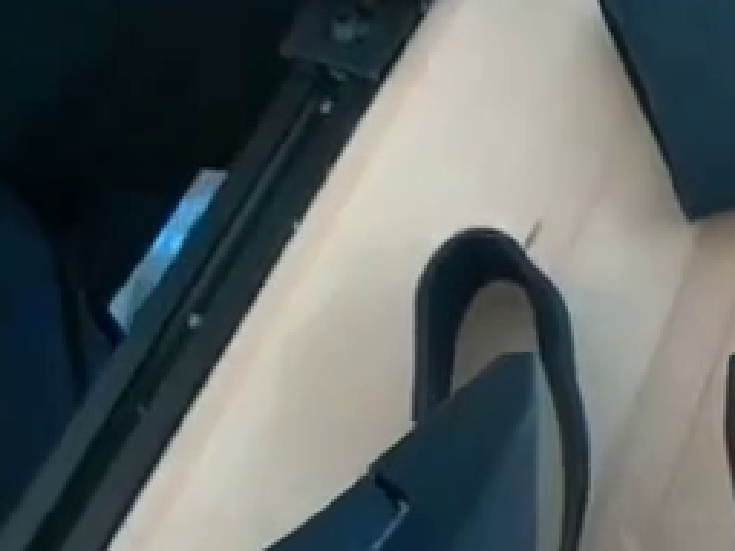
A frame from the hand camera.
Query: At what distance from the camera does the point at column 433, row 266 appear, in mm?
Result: 137 millimetres
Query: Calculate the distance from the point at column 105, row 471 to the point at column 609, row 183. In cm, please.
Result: 9.6 centimetres
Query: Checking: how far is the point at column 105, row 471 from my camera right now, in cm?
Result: 16.8 centimetres
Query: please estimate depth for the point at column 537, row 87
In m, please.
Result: 0.166 metres
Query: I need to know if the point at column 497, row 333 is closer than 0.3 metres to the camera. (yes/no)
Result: yes
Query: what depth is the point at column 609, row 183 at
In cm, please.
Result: 15.2 centimetres
